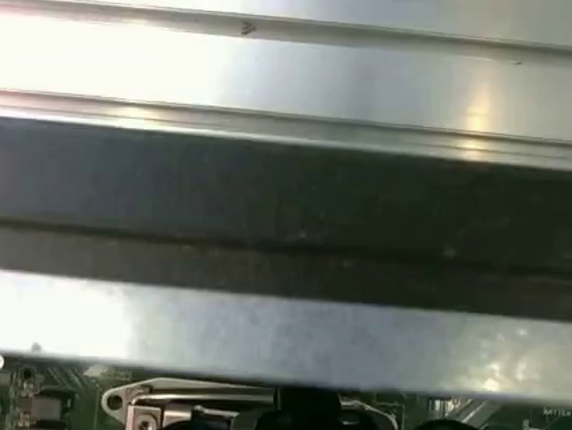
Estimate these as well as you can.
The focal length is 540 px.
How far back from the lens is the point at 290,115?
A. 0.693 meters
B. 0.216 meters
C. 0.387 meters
B
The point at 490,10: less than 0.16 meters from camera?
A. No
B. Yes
A
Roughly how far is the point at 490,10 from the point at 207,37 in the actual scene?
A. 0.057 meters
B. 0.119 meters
B
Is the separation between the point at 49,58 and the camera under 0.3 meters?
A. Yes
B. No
A
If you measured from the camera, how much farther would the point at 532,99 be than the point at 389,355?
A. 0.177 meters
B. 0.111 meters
A
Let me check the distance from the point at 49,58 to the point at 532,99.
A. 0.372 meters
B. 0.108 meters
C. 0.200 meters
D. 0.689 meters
C
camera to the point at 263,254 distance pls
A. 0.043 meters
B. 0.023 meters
A
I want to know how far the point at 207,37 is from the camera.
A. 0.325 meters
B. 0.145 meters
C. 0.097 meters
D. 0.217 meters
D
